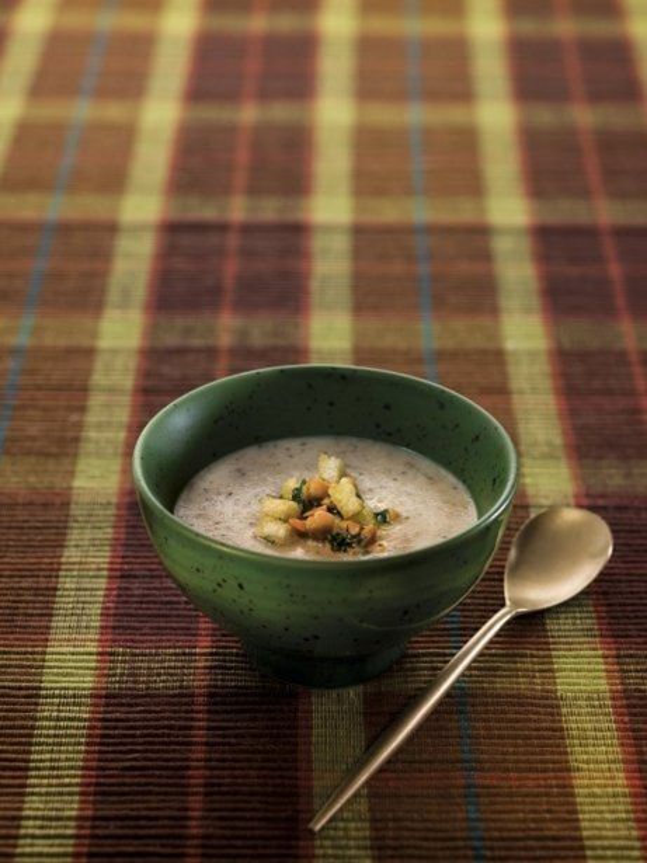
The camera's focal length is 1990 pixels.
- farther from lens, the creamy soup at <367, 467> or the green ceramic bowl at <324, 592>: the creamy soup
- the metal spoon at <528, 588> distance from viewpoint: 0.73 metres
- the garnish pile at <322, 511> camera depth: 0.66 metres
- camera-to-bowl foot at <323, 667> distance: 0.66 metres
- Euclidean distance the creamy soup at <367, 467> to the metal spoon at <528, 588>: 0.07 metres
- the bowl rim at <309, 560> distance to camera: 0.61 metres
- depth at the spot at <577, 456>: 0.84 metres
